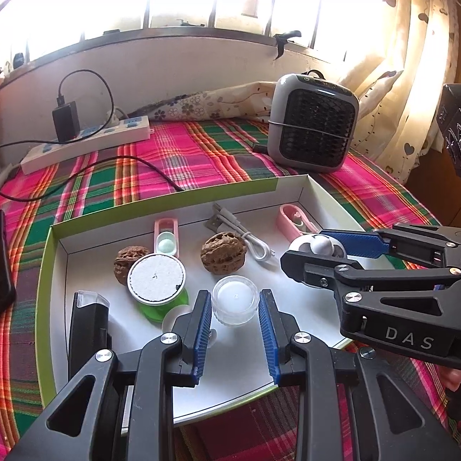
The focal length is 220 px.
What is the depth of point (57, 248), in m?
0.13
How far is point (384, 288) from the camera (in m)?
0.08
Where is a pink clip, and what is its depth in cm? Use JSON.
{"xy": [290, 213], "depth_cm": 19.4}
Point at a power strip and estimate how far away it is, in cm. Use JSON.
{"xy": [132, 130], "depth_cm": 29.4}
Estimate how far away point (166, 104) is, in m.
0.37
